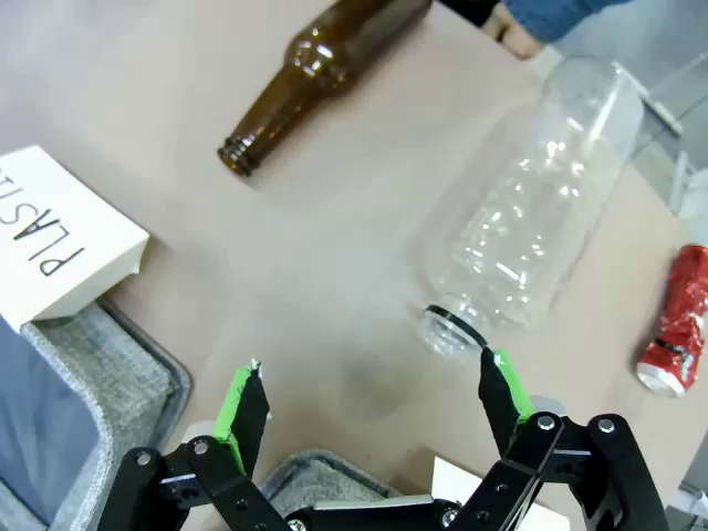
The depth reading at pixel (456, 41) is 28.5 centimetres.
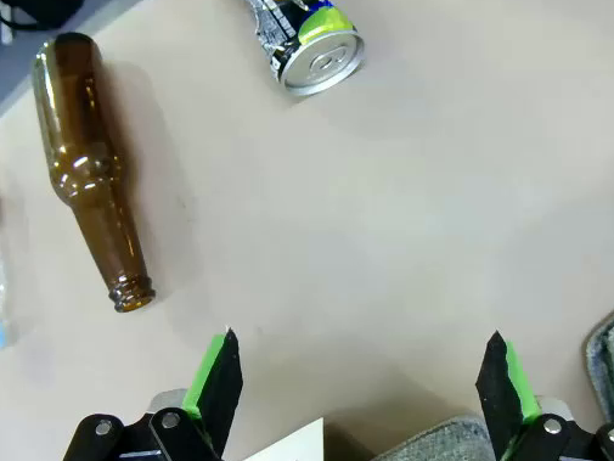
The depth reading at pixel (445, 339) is 22.7 centimetres.
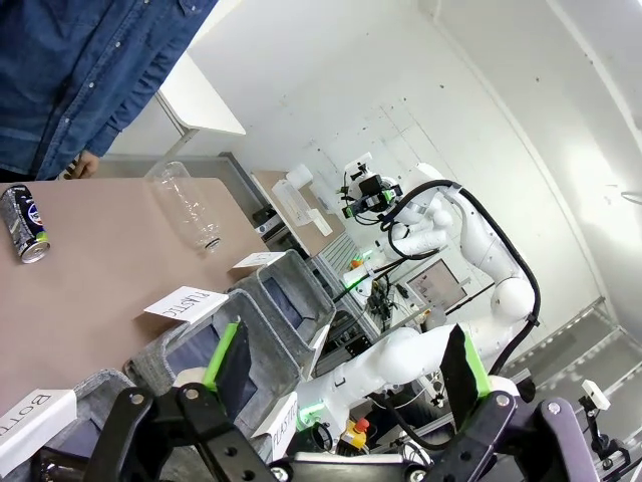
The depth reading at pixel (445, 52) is 286.8 centimetres.
